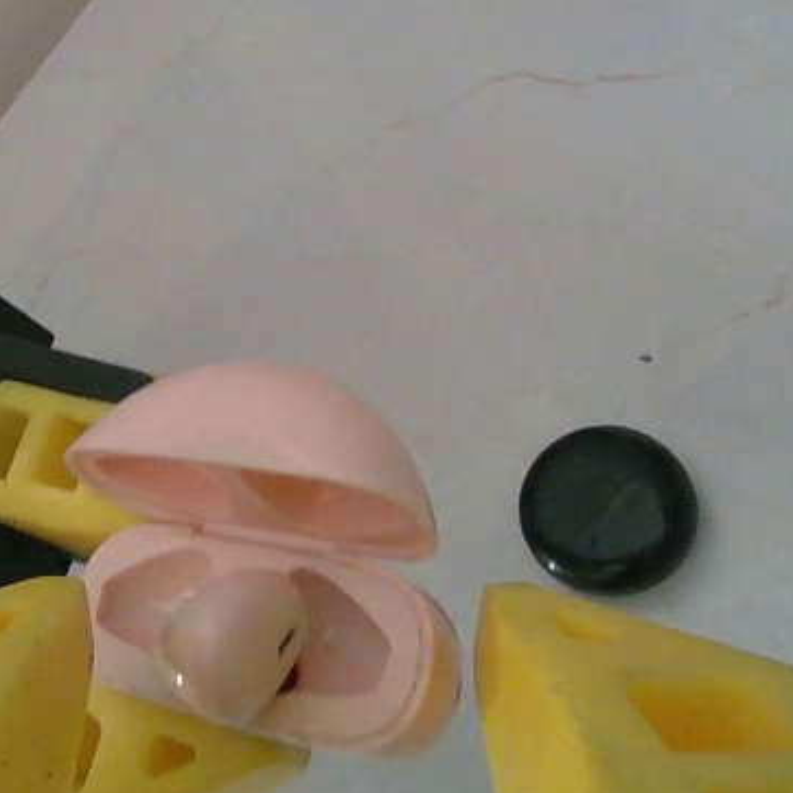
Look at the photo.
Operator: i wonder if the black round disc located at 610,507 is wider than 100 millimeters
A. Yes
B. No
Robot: B.
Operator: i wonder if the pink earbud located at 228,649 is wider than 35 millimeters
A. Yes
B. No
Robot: B.
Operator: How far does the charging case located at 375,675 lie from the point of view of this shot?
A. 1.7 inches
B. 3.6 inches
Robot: B.
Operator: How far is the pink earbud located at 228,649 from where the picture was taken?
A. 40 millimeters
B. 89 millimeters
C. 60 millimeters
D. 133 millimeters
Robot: B.
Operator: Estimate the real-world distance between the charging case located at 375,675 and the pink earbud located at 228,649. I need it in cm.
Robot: 1.6 centimeters
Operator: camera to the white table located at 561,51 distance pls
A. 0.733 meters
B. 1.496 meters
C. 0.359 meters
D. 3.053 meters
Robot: C.
